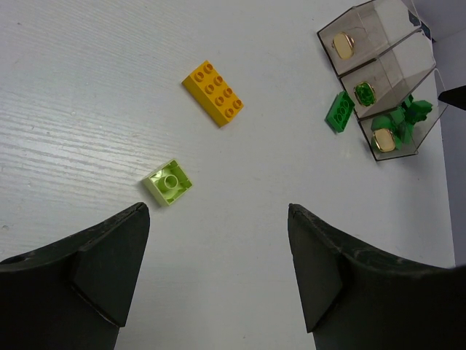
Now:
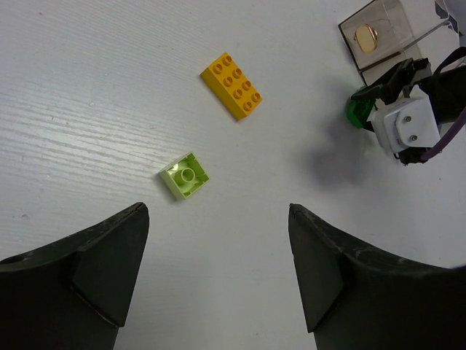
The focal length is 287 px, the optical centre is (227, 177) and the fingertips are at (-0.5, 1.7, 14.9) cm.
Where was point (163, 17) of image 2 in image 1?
[144, 27]
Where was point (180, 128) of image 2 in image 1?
[163, 136]
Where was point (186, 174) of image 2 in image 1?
[169, 181]
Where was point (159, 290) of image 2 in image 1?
[145, 297]
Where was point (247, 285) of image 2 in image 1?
[234, 289]
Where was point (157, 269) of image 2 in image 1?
[143, 275]
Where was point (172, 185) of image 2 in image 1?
[155, 192]
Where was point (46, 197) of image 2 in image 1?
[28, 207]
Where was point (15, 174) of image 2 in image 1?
out of view
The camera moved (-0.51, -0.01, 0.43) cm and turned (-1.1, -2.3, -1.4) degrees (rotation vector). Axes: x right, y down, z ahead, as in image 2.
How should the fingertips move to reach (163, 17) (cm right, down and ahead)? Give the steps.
Same point in image 1: (144, 27)
Lens distortion: small
Without the rotation = (144, 27) rotated by (1.1, 2.3, 1.4) degrees = (159, 20)
Parallax in x = 159 - 163 = -4 px, too small to triangulate
Depth ≈ 28.4 cm
Right of the camera ≈ -6.4 cm
Down from the camera ≈ -16.0 cm
Offset = (right, down, depth) - fingertips = (-6.4, -16.0, 28.4) - (-0.5, 1.7, 14.9) = (-5.9, -17.7, 13.5) cm
Between the fingers? no
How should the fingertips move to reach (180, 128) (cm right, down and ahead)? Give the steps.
Same point in image 1: (163, 136)
Lens distortion: small
Without the rotation = (163, 136) rotated by (1.1, 2.3, 1.4) degrees = (176, 129)
Parallax in x = 176 - 180 = -4 px, too small to triangulate
Depth ≈ 28.0 cm
Right of the camera = (x - centre x) · depth / focal length = (180 - 227) · 28.0 / 287 = -4.6 cm
Down from the camera = (y - centre y) · depth / focal length = (128 - 177) · 28.0 / 287 = -4.8 cm
Offset = (right, down, depth) - fingertips = (-4.6, -4.8, 28.0) - (-0.5, 1.7, 14.9) = (-4.1, -6.5, 13.1) cm
Between the fingers? no
